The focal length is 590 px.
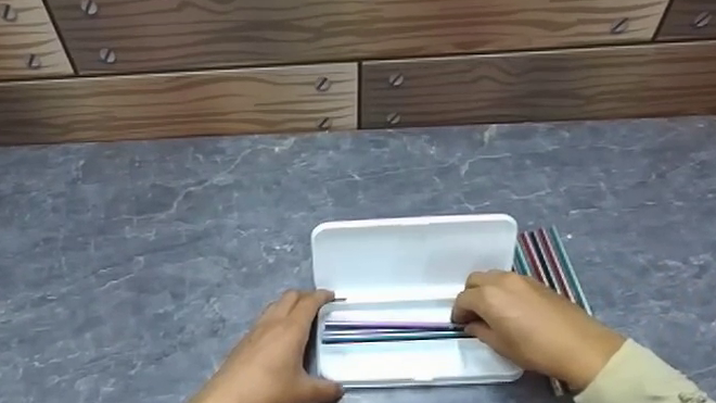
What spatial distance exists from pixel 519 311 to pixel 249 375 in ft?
0.769

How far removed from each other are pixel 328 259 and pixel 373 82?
270mm

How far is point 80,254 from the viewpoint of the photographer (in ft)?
2.221

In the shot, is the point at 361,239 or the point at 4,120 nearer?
the point at 361,239

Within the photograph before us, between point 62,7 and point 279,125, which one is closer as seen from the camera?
point 62,7

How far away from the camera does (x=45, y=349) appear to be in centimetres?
59.8

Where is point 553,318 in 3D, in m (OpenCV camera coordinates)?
(0.162, 0.098, 0.503)

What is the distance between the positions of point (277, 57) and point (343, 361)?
0.376 metres

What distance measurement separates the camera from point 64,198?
0.733 m

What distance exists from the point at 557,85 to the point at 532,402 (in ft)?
1.369

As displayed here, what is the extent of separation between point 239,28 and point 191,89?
0.383ft

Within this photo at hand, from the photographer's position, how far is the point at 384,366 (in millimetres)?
584

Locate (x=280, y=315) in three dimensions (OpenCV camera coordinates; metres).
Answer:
(-0.074, 0.109, 0.553)

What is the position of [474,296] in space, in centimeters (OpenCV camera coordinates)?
(10.6, 8.7, 54.8)

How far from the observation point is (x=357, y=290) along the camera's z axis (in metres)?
0.619

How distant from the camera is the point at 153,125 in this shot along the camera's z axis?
2.590 ft

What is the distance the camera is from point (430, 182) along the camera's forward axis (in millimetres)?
751

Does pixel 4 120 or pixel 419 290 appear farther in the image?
pixel 4 120

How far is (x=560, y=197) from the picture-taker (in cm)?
74.0

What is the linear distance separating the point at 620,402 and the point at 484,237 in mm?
200

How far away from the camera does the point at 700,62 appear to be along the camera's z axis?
0.794 meters
